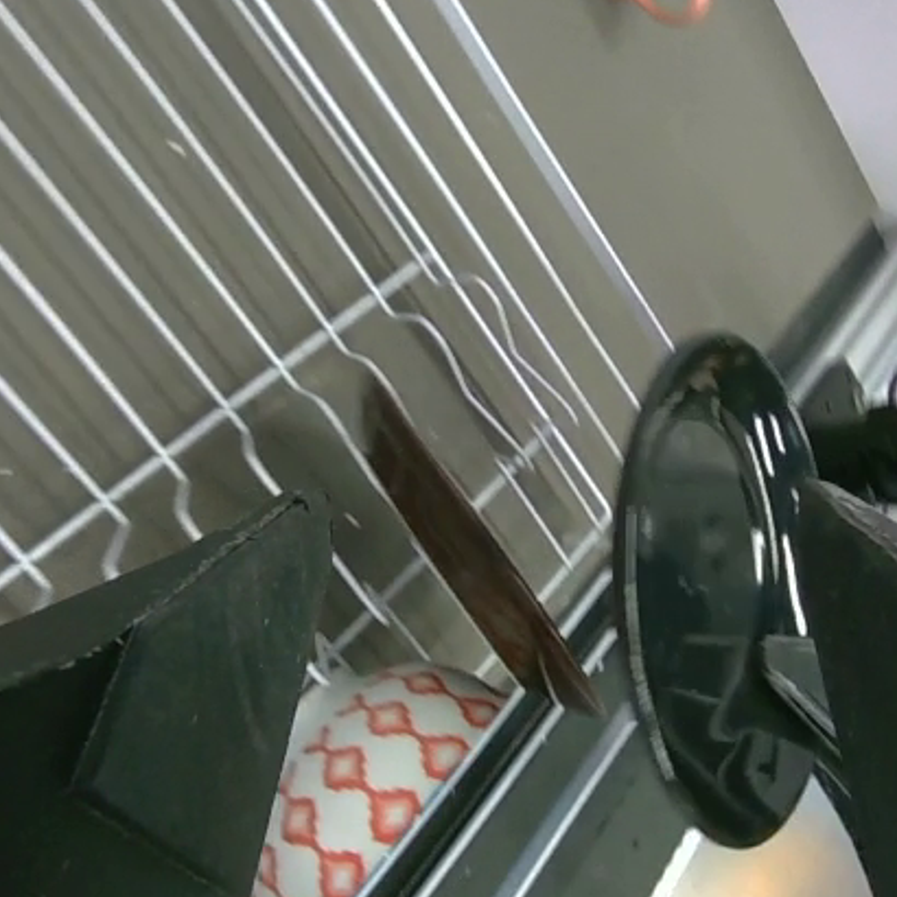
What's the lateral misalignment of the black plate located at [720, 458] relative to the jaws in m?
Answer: The left/right displacement of the black plate relative to the tool tip is 0.055 meters to the right.
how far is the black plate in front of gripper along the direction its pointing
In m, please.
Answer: In the pointing direction, the distance still to close between the jaws and the black plate is 0.090 meters.
